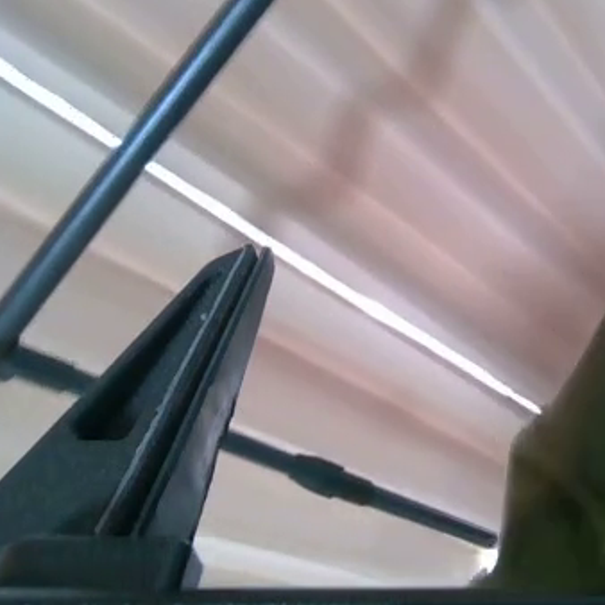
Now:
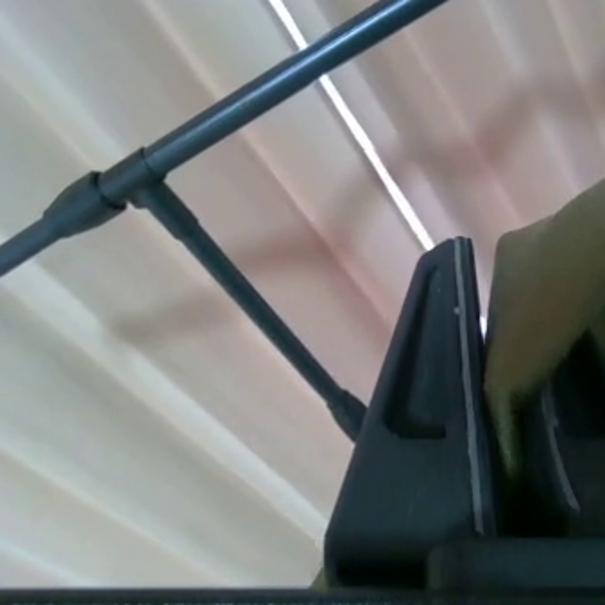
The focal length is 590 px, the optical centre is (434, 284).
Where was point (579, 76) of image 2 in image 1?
[396, 69]
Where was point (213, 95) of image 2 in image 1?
[43, 226]
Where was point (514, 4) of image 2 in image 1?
[306, 27]
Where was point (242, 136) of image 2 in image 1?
[96, 252]
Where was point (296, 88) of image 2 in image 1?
[116, 202]
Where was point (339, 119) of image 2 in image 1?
[183, 198]
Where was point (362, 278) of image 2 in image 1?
[274, 337]
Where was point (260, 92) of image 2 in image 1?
[81, 220]
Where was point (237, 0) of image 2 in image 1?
[24, 126]
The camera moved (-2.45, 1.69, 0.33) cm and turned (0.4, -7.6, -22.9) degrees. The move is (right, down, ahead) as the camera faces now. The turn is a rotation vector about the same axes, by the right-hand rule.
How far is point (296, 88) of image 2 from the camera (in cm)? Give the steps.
In image 1: (116, 202)
Lens distortion: small
Without the rotation = (116, 202) rotated by (-0.4, 7.6, 22.9) degrees = (261, 115)
Shift in x = 261 - 296 = -35 px
Pixels from centre = 261 - 434 = -173 px
Depth = (focal length * move right - pixels from centre * move ahead) / shift = (590 * (-2.45) - (-173) * 0.33) / (-35) = (-1445.5 - (-57.09)) / (-35) = -1388.41 / (-35) = 39.7 cm
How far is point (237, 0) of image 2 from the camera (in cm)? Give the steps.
In image 1: (24, 126)
Lens distortion: small
Without the rotation = (24, 126) rotated by (-0.4, 7.6, 22.9) degrees = (213, 19)
Shift in x = 213 - 237 = -24 px
Pixels from centre = 213 - 434 = -221 px
Depth = (focal length * move right - pixels from centre * move ahead) / shift = (590 * (-2.45) - (-221) * 0.33) / (-24) = (-1445.5 - (-72.93)) / (-24) = -1372.57 / (-24) = 57.2 cm
